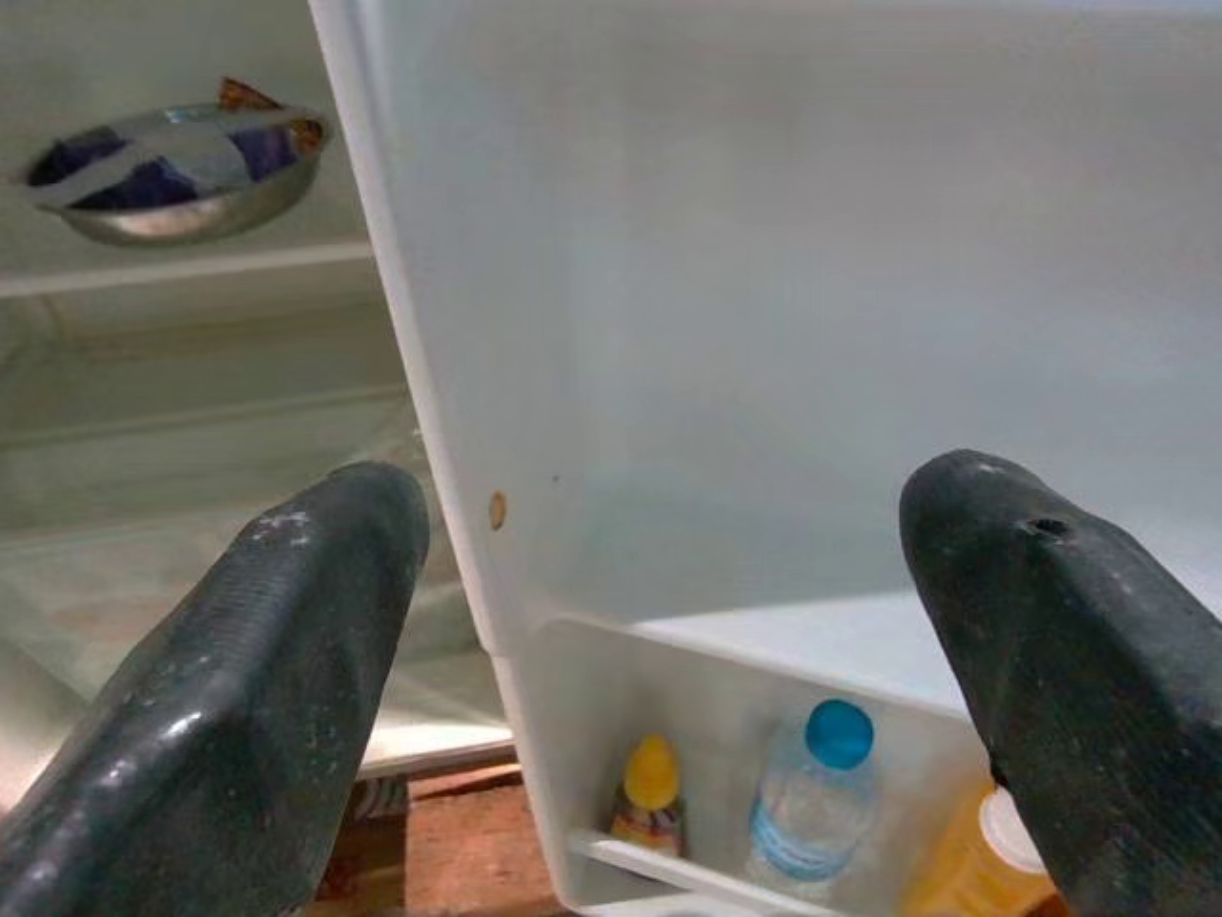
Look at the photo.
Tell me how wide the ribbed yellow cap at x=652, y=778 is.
about 2.9 centimetres

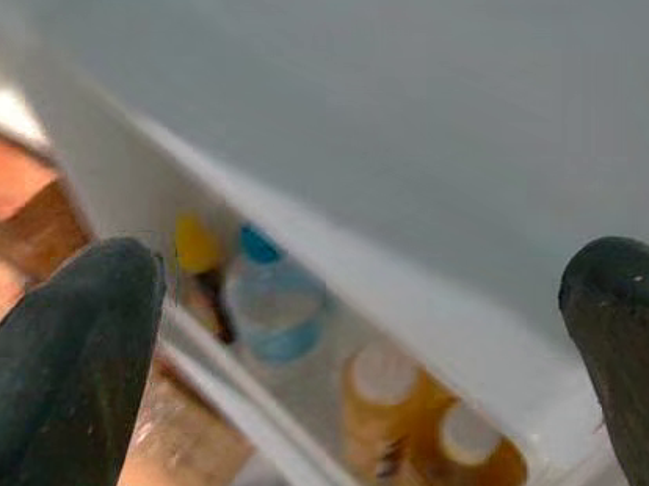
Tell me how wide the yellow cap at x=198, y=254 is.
about 3.1 centimetres

